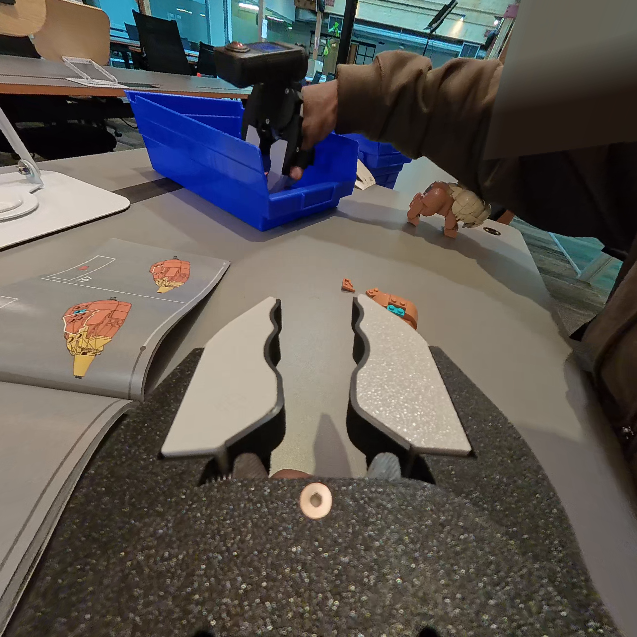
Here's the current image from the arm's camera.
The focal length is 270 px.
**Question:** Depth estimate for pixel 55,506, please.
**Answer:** Approximately 11.3 cm.

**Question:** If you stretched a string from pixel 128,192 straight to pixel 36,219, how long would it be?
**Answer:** Approximately 12.2 cm.

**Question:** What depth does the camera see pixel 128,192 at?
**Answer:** Approximately 38.0 cm.

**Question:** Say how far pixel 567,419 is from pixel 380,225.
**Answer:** Approximately 35.6 cm.

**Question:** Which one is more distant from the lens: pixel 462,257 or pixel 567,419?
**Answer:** Pixel 462,257.

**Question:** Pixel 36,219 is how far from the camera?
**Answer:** Approximately 28.7 cm.

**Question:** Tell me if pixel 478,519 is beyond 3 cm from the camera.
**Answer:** Yep.

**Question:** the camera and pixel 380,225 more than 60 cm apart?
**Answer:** Nope.

